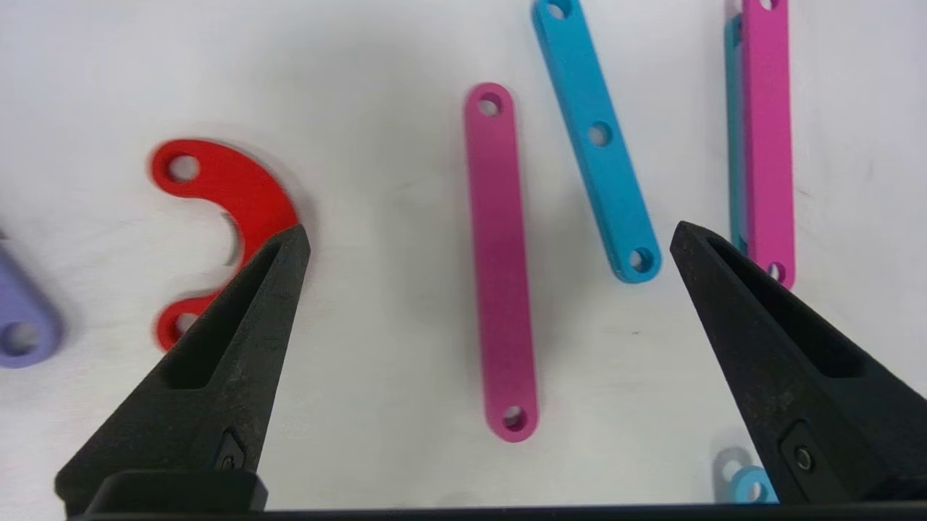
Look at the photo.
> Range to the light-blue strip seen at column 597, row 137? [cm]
18.1cm.
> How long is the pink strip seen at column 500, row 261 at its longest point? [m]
About 0.129m, I think.
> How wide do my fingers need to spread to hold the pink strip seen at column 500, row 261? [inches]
About 0.8in, judging by the image.
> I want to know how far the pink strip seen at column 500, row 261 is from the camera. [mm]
It's roughly 166mm from the lens.
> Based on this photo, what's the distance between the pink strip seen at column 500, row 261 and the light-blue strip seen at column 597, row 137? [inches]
It's about 2.5in.
